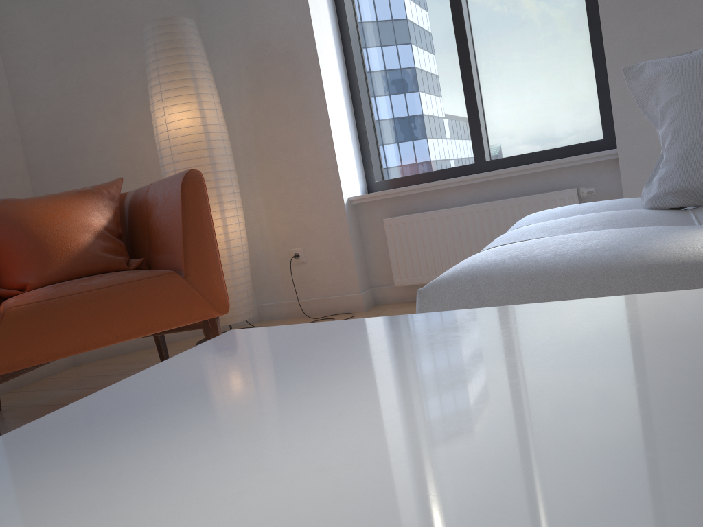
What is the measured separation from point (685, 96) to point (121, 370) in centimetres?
246

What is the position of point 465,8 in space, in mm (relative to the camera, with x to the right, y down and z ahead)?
(590, -1315, 3140)

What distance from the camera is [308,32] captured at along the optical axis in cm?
306

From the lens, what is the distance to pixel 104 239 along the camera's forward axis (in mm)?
2296

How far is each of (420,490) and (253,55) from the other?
10.5ft

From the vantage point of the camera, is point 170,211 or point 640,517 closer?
point 640,517

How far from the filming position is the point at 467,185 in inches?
119

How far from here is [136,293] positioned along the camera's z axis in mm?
2033

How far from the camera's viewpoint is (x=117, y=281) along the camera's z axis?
2.03 m

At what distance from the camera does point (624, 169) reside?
8.51 ft

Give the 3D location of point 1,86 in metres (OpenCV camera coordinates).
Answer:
(-1.69, -0.86, 2.95)

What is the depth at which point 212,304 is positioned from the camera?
2177mm

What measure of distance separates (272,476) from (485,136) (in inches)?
121

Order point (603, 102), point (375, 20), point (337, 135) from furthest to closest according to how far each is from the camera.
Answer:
point (375, 20) → point (337, 135) → point (603, 102)

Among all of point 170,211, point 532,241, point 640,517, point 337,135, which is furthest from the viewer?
point 337,135

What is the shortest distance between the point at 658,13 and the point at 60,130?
9.15ft

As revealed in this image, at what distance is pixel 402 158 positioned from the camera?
345cm

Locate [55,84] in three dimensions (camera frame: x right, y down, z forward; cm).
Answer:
(-149, -90, 305)

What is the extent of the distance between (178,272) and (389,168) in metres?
1.67

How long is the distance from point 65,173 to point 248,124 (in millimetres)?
962

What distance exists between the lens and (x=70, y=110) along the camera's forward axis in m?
3.08

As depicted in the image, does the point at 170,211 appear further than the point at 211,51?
No
